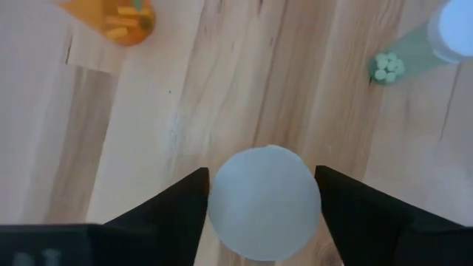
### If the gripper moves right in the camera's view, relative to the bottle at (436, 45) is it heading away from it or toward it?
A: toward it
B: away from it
A: toward it

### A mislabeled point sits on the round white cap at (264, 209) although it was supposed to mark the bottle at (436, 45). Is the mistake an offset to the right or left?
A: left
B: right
A: left

